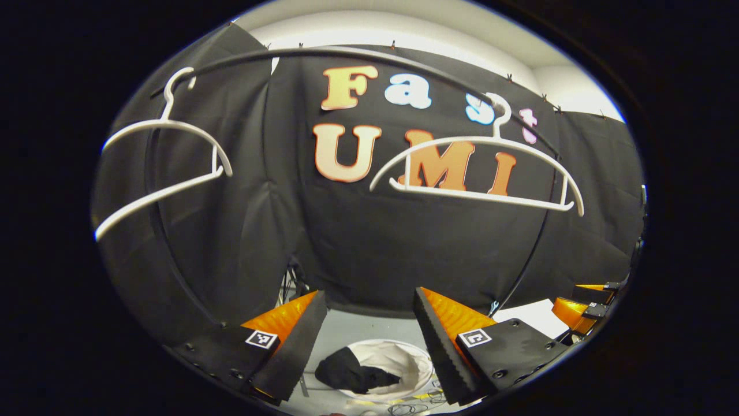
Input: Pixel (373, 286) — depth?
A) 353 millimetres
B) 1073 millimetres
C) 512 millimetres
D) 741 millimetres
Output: B
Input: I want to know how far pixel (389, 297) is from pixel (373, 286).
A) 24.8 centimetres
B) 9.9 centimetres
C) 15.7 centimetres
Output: C
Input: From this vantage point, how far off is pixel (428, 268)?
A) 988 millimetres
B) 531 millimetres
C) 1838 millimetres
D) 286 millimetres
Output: A
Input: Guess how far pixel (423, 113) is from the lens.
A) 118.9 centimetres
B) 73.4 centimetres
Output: B
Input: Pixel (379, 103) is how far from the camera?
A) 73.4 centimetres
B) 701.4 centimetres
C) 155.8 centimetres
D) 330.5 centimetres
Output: A
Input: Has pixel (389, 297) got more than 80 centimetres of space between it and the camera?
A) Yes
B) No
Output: A
